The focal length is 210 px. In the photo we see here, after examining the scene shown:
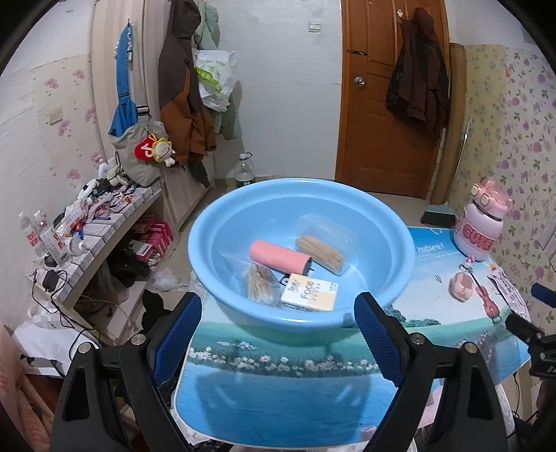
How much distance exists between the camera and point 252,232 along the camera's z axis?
0.317 m

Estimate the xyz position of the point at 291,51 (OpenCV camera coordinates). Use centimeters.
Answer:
(9.3, -124.2, 104.6)

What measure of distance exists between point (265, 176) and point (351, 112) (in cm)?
85.0

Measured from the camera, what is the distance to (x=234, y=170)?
1.677 m

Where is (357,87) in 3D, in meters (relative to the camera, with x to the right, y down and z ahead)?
(0.554, -1.035, 1.150)

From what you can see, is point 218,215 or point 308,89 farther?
point 308,89

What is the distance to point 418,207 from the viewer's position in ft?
4.926

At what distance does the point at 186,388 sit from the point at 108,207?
34.94 inches

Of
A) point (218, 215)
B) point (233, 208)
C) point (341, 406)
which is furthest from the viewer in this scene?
point (233, 208)

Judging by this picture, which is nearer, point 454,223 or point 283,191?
point 283,191

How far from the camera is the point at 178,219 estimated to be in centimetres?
117.9

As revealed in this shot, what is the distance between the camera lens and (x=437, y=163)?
4.443ft

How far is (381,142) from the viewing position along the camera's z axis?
4.528ft

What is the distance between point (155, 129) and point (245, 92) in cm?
80.6

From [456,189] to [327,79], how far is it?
1.279m

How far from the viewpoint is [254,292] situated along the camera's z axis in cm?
22.7

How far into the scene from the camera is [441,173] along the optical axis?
1.314 metres

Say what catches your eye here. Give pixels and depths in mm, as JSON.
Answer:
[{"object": "pink roll", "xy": [278, 258], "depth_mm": 288}, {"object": "light blue basin", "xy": [386, 226], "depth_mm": 250}, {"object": "cluttered shelf", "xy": [104, 223], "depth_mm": 646}]
